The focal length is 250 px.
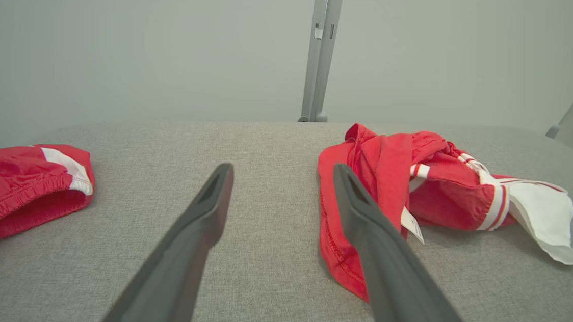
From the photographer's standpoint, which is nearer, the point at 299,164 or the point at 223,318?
the point at 223,318

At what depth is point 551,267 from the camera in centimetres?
25.1

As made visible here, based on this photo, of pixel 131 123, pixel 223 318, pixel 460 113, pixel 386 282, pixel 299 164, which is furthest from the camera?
pixel 460 113

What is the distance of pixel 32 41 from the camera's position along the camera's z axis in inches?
22.29

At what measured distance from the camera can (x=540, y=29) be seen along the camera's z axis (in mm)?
731

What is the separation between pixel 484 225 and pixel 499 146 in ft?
1.035

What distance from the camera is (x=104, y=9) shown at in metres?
0.555

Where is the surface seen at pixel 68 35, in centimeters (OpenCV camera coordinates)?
(-54.4, -31.4, 57.2)

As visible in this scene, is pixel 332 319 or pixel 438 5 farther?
pixel 438 5

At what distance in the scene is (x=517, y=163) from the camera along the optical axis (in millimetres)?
413

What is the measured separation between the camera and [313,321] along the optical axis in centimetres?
19.5

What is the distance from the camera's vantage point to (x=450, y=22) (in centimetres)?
69.1

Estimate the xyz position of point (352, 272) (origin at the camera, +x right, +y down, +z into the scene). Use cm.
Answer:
(5.7, 9.7, 22.0)

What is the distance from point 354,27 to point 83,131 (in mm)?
667

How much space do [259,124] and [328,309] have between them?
0.336 metres

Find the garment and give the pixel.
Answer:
(409,186)

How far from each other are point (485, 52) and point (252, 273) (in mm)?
934

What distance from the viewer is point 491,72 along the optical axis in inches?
31.31
